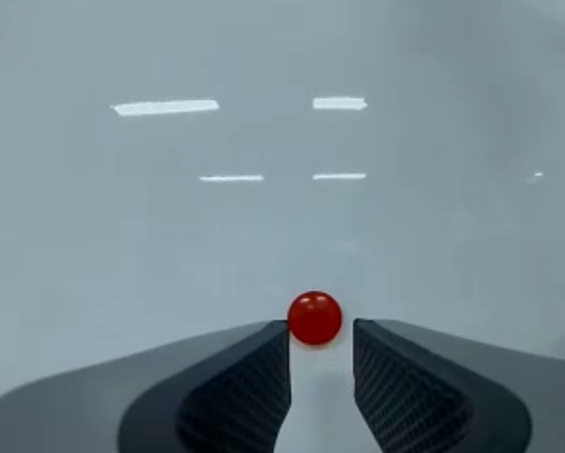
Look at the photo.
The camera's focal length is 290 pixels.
### Please report the distance between the lens and the surface at <153, 193>. Measure in inches. Roughly is fine. Answer in a sentence.
The depth is 7 in.

### What's the z-distance of the surface at <143, 6> from the camera in inches? Roughly is fine. Tell me briefly.
Roughly 8 in.

### Quick one: depth of the surface at <317, 20> in inches? Roughly is fine. Answer in a sentence.
I'd say 7 in.

### Tell me the distance between the camera and the surface at <134, 261>. Measure in inches. Roughly is fine. Answer in a sentence.
I'd say 7 in.

### Using depth, how far is the surface at <317, 20> from the surface at <319, 178> in inches? Roughly is fine. Tell me briefly.
About 5 in apart.

### Tell me the distance from the viewpoint to the surface at <265, 297>. Measure in inches. Roughly is fine. Tell me briefly.
7 in from the camera.

### In this image, is the surface at <207, 20> over 12 in away from the camera?
No

